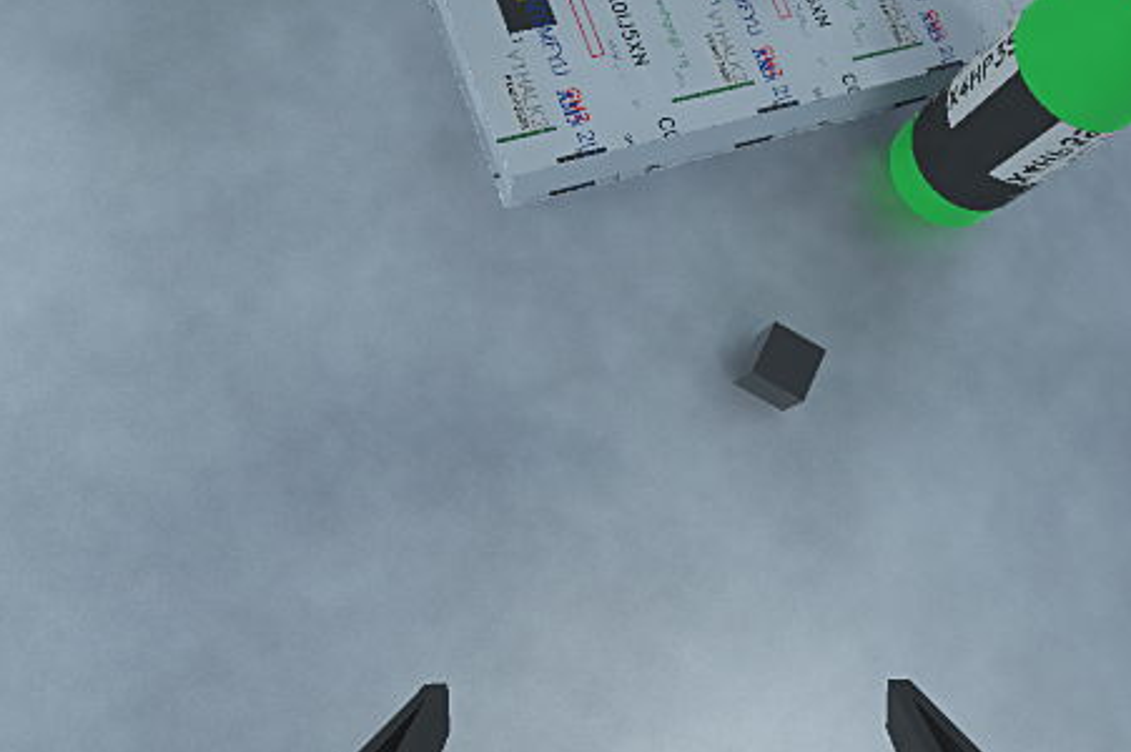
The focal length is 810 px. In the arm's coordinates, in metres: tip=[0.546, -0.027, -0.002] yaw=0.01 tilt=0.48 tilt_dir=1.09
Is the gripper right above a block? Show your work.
Block: at (781, 367)
Spot straight below the gripper: (592, 649)
Gap right in the image: about 0.053 m
Gap up in the image: about 0.078 m
Image right, in the arm's axes = (cos(yaw), sin(yaw)) = (cos(0.01), sin(0.01)) = (1.000, 0.010)
Image up, in the arm's axes = (-sin(yaw), cos(yaw)) = (-0.010, 1.000)
Move = gap right * image right + gap up * image up = 0.053 * (1.000, 0.010) + 0.078 * (-0.010, 1.000) = (0.052, 0.079) m
New position = tip + move = (0.546, -0.027) + (0.052, 0.079) = (0.598, 0.052) m
Distance to move = sqrt(0.052^2 + 0.079^2) = 0.095 m
Lined up (within 0.02 m)? 0.095 >= 0.02, so no
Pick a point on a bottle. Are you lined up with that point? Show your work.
Bottle: at (1087, 58)
Spot straight below the gripper: (592, 649)
Gap right in the image: about 0.111 m
Gap up in the image: about 0.146 m
Image right, in the arm's axes = (cos(yaw), sin(yaw)) = (cos(0.01), sin(0.01)) = (1.000, 0.010)
Image up, in the arm's axes = (-sin(yaw), cos(yaw)) = (-0.010, 1.000)
Move = gap right * image right + gap up * image up = 0.111 * (1.000, 0.010) + 0.146 * (-0.010, 1.000) = (0.110, 0.147) m
New position = tip + move = (0.546, -0.027) + (0.110, 0.147) = (0.656, 0.120) m
Distance to move = sqrt(0.110^2 + 0.147^2) = 0.184 m
Lined up (within 0.02 m)? 0.184 >= 0.02, so no
